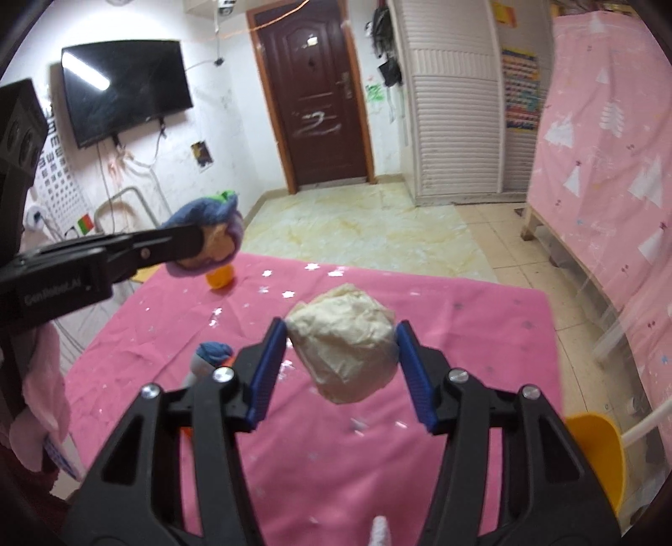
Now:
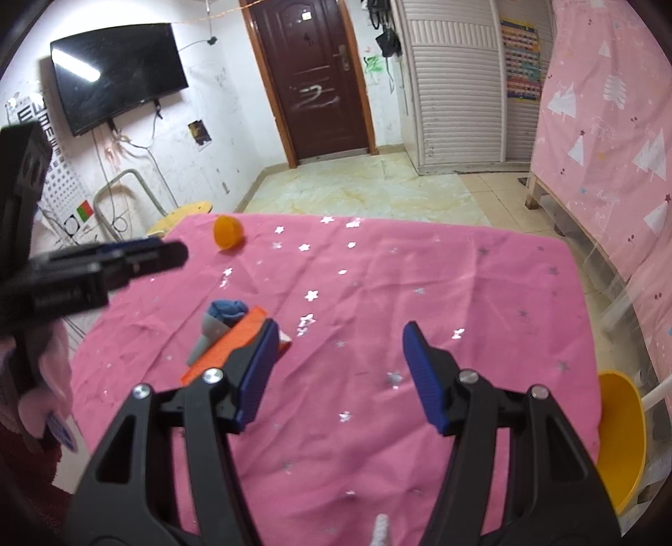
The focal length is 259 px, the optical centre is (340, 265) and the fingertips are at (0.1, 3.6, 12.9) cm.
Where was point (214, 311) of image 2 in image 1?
[201, 352]
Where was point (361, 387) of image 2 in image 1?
[330, 431]
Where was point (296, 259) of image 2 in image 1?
[280, 305]
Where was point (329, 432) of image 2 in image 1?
[298, 468]
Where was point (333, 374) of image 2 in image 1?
[305, 418]
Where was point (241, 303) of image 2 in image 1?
[227, 346]
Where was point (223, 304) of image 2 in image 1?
[210, 346]
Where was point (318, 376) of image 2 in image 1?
[291, 418]
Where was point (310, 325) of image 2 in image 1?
[289, 371]
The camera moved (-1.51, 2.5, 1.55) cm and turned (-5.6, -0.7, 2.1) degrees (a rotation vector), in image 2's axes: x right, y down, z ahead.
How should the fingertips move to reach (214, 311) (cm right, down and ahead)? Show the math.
In image 1: (201, 352)
Lens distortion: too large to triangulate
Depth ≈ 19.2 cm
Right of the camera ≈ -10.4 cm
Down from the camera ≈ 3.8 cm
Offset = (right, down, depth) - fingertips = (-10.4, 3.8, 19.2) - (0.1, 3.6, 12.9) = (-10.5, 0.2, 6.3) cm
Between the fingers? no
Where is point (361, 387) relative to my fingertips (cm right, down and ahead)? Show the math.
In image 1: (330, 431)
Lens distortion: too large to triangulate
Depth ≈ 15.6 cm
Right of the camera ≈ 1.4 cm
Down from the camera ≈ 8.0 cm
Offset = (right, down, depth) - fingertips = (1.4, 8.0, 15.6) - (0.1, 3.6, 12.9) = (1.3, 4.4, 2.7) cm
Between the fingers? no
